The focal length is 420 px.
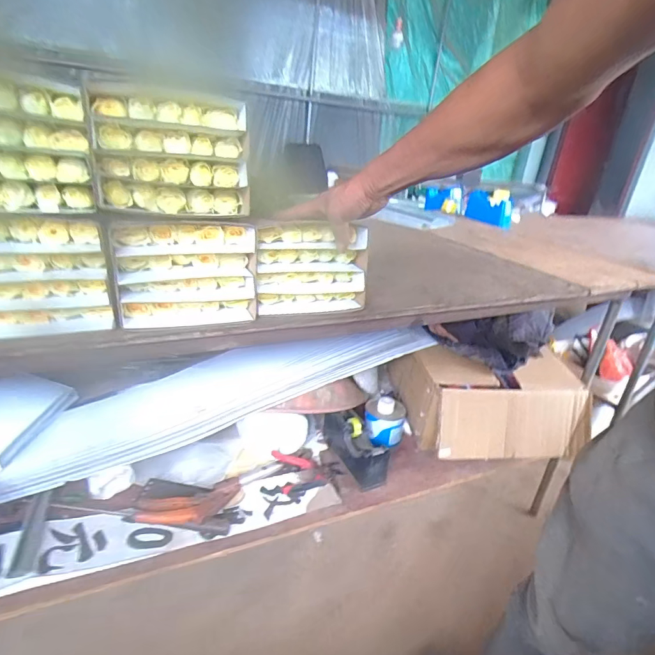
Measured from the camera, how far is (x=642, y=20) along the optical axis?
0.243 meters

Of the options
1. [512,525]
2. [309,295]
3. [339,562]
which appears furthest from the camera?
[512,525]

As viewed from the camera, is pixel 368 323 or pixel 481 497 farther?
pixel 481 497

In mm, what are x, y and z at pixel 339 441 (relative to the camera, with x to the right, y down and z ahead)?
(29, 278, 1033)

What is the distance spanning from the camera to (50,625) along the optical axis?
85.3cm

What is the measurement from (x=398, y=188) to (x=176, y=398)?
0.589 metres

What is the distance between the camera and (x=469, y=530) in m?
1.190

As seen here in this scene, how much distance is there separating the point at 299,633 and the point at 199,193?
0.933m

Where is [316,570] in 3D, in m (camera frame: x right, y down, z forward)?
(-0.027, 0.594, 1.037)

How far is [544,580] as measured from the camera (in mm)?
546

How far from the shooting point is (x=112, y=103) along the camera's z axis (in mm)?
486

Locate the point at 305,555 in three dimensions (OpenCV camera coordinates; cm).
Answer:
(-5.6, 57.4, 107.0)

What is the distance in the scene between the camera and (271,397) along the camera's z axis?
2.910 feet

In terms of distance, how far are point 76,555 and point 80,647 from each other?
316 mm

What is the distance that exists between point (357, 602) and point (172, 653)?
40.5 cm

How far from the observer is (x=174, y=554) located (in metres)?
0.712

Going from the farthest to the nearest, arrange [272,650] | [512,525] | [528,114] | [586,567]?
[512,525]
[272,650]
[586,567]
[528,114]

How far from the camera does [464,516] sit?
1.232 meters

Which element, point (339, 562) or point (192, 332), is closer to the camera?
point (192, 332)

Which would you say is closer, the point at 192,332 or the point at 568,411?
the point at 192,332

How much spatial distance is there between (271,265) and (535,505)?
44.30 inches

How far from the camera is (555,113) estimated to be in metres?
0.367

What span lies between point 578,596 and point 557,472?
858 mm
